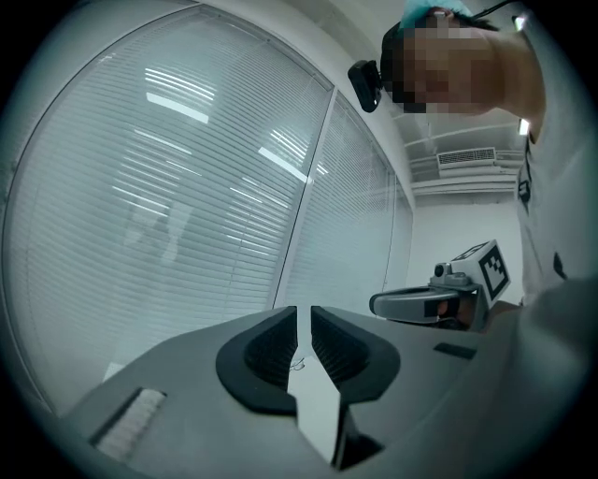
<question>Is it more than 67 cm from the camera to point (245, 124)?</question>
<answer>nope</answer>
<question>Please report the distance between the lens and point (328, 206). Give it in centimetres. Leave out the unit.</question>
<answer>59.7</answer>
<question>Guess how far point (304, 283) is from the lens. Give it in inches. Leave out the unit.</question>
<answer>21.3</answer>
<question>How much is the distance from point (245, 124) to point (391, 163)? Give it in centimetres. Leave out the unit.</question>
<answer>122.0</answer>
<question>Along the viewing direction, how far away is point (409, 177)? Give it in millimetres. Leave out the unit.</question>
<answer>1505</answer>
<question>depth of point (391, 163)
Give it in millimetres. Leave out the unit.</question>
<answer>1026</answer>
